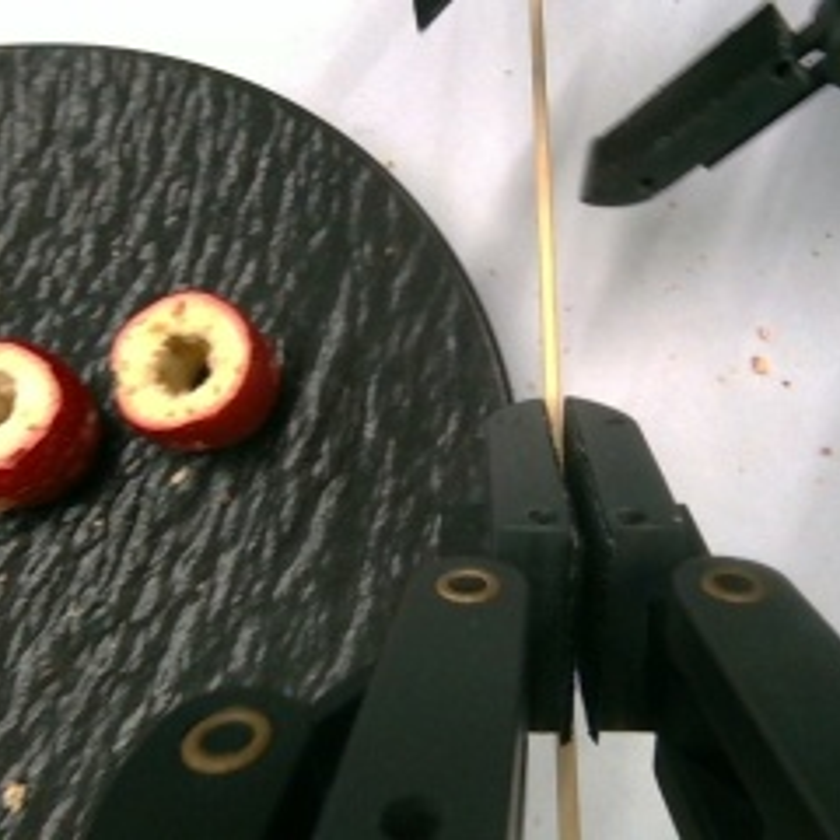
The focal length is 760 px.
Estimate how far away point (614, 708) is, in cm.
7.9
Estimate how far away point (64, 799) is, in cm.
12.7
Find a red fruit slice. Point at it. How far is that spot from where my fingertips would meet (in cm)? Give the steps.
Where the fingertips would meet: at (541, 470), depth ~ 11.4 cm
Red fruit slice: at (194, 365), depth ~ 14.4 cm
Forward = object depth - fingertip depth = 14.4 - 11.4 = 3.0 cm
Right of the fingertips ~ -6.3 cm
Down from the fingertips ~ -1.8 cm
Distance = sqrt(forward**2 + right**2 + down**2) = sqrt(3.0**2 + (-6.3)**2 + (-1.8)**2) = 7.2 cm
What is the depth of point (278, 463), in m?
0.147
